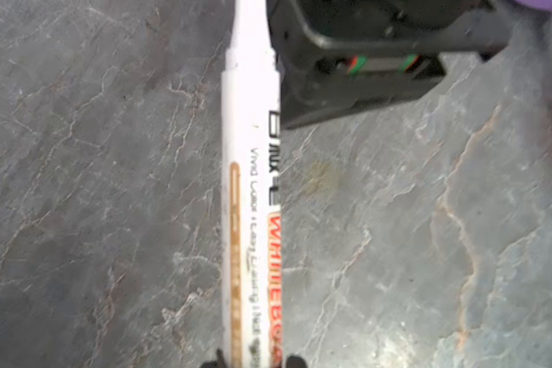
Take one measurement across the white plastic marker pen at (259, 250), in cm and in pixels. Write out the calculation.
Physical size ≈ 1.1 cm
Opposite edges: (224, 251), (280, 250)
Apparent size = √((280 - 224)² + (251 - 250)²) = 56 px
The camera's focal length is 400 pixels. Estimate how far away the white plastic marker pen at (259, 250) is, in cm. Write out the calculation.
Distance from the camera = focal length · physical size / apparent size = 400 · 1.1 / 56 = 7.9 cm
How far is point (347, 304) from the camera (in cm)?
20.4
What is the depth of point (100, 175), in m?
0.206
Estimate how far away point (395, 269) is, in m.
0.212
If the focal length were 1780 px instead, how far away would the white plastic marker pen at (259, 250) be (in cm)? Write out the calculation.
Distance from the camera = focal length · physical size / apparent size = 1780 · 1.1 / 56 = 35.0 cm
